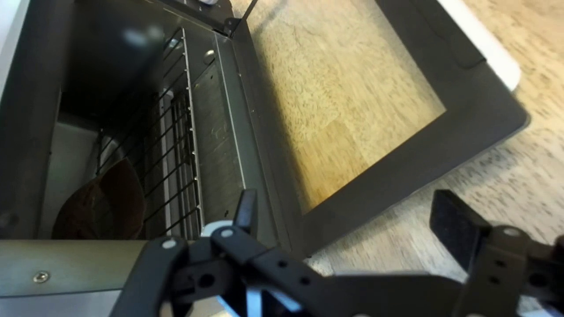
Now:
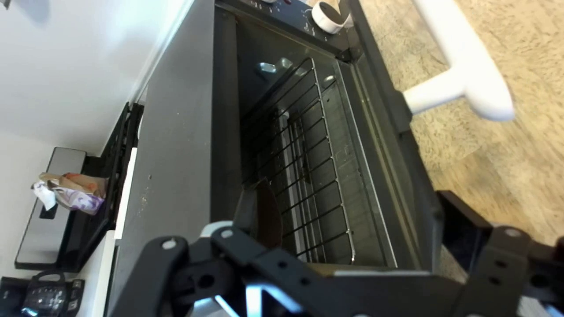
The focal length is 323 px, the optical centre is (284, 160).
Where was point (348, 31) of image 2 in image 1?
[230, 2]
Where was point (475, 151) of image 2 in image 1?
[335, 118]
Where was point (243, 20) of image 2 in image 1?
out of view
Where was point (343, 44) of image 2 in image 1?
[222, 16]
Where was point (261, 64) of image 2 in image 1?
[124, 32]
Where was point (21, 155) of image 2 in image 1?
out of view
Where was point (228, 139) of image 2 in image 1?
[33, 102]
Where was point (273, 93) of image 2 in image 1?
[150, 68]
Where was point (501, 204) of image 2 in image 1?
[354, 168]
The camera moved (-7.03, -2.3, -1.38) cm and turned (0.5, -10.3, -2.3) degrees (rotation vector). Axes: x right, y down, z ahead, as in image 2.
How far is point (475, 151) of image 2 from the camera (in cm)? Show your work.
In image 1: (335, 118)
Lens distortion: small
With the camera's turn undone = (335, 118) rotated by (-0.5, 10.3, 2.3) degrees = (399, 122)
Shift in x = 399 - 475 = -76 px
Pixels from centre = 399 - 284 = 115 px
Depth = (focal length * move right - pixels from centre * move ahead) / shift = (323 * (-7.03) - 115 * (-1.38)) / (-76) = (-2270.69 - (-158.7)) / (-76) = -2111.99 / (-76) = 27.8 cm
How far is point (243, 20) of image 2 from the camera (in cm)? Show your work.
In image 1: out of view, so can't triangulate
Depth by eye ~ 33.5 cm
